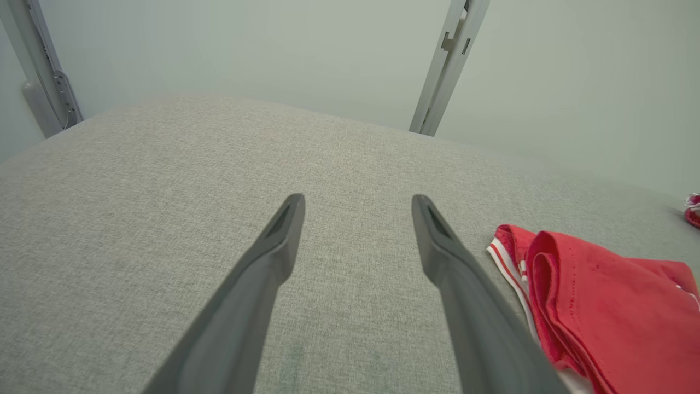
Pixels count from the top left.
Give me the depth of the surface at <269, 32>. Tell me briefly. 24.1 in or so.
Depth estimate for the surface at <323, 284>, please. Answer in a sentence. It's 7.4 in away.
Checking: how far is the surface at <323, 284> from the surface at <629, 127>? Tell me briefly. Straight line: 38.3 in.
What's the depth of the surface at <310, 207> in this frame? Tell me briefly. Maybe 9.5 in.
